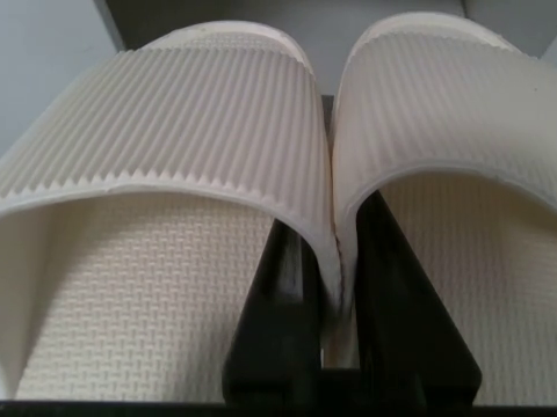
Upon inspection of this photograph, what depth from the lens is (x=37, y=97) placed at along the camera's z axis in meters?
0.257

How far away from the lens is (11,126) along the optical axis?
28.6 cm

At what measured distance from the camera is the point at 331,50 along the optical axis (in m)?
0.342

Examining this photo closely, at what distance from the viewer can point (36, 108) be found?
0.266 m
